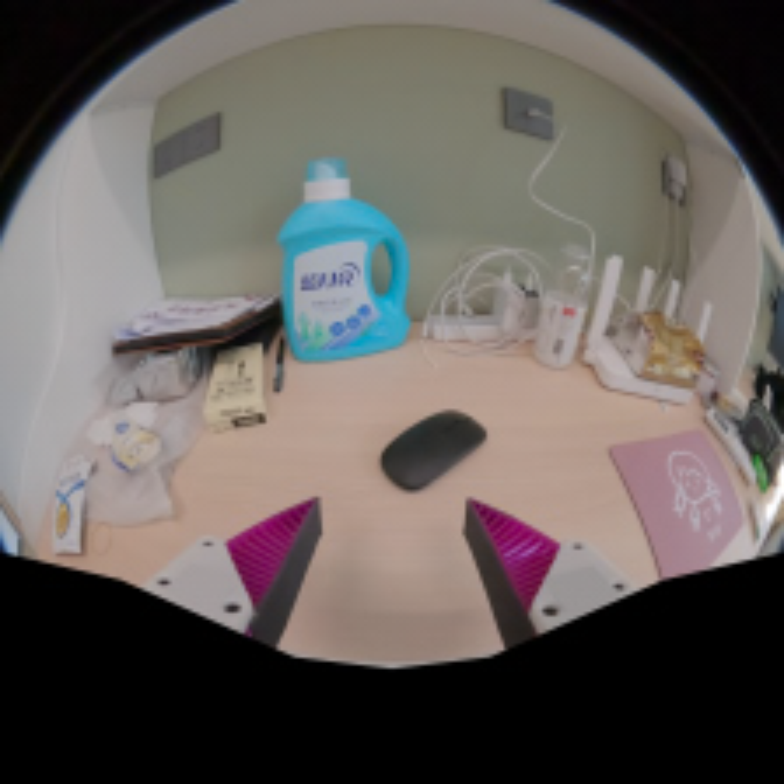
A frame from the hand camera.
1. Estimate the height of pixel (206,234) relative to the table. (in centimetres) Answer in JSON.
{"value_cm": 19.9}
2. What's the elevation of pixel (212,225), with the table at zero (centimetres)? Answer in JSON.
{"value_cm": 21.4}
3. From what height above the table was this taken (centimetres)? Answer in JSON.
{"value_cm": 22.7}
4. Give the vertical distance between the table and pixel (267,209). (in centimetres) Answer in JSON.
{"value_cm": 21.8}
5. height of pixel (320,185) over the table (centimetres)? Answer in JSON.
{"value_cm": 24.3}
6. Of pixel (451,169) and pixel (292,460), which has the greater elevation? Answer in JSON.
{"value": "pixel (451,169)"}
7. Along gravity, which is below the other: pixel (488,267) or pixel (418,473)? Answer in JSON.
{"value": "pixel (418,473)"}
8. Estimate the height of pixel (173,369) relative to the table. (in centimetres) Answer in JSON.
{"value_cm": 5.2}
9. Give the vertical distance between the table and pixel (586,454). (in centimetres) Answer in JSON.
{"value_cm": 0.0}
